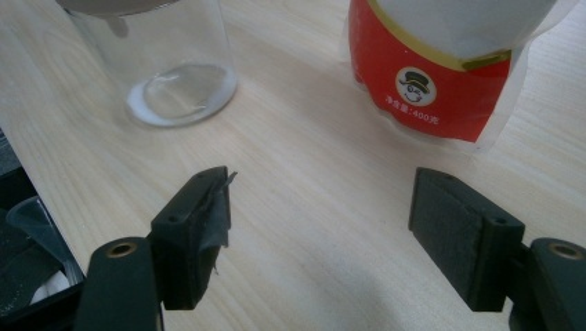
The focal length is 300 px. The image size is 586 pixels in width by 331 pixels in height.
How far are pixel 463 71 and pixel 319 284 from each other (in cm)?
11.3

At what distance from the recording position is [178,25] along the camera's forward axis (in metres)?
0.147

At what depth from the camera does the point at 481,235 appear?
0.069 meters

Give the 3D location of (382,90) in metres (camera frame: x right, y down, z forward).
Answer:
(0.051, -0.043, 0.172)

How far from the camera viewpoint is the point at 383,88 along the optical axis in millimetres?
170

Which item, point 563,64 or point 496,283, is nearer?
point 496,283

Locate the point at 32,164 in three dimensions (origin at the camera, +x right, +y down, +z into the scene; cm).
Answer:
(-16.2, 0.0, 18.5)

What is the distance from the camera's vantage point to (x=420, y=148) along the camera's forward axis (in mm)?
176

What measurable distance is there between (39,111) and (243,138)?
0.517 feet

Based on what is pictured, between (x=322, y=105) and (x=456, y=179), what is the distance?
0.409ft

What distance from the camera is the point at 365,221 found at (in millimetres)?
150

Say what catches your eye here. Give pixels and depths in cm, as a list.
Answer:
- cup (173, 62): 16.1 cm
- sugar bag (441, 76): 13.7 cm

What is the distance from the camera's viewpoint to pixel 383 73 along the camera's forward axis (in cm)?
16.3

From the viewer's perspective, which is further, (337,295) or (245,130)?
(245,130)

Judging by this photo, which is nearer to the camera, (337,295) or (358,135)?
(337,295)

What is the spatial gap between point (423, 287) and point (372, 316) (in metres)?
0.026

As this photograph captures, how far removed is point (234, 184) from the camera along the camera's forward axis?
0.168 metres

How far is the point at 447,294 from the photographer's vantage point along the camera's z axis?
12.8 cm
